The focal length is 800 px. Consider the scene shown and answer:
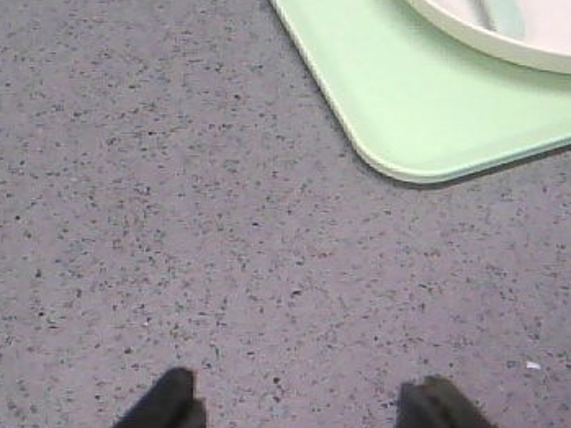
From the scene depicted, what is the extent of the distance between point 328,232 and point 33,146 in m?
0.146

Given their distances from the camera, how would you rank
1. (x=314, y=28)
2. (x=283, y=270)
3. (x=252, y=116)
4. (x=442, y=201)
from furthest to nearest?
(x=314, y=28), (x=252, y=116), (x=442, y=201), (x=283, y=270)

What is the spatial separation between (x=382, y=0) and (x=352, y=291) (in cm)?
19.2

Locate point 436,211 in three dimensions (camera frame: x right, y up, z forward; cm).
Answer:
(6.9, 0.1, 36.6)

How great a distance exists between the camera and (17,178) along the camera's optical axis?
1.228 ft

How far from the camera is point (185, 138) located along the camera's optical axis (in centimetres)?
39.2

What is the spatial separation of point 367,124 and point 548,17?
13.2 centimetres

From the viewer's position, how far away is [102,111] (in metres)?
0.401

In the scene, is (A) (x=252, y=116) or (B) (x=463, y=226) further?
(A) (x=252, y=116)

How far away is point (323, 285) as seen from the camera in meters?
0.342

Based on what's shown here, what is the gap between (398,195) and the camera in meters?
0.372

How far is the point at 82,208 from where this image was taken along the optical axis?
1.195ft

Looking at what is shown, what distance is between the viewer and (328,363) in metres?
0.319

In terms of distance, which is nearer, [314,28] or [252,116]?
[252,116]

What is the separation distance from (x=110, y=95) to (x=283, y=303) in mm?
149

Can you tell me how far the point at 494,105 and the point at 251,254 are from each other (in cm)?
15.1

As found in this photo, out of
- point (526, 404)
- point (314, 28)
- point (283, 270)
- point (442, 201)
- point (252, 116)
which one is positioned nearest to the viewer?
point (526, 404)

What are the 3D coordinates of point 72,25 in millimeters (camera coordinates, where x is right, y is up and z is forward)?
(-113, 101, 440)

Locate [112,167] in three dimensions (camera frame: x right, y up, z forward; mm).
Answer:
(-81, 22, 379)

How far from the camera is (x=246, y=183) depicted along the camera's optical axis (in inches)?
14.75

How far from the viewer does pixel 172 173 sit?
378 millimetres

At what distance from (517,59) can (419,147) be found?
0.073 metres
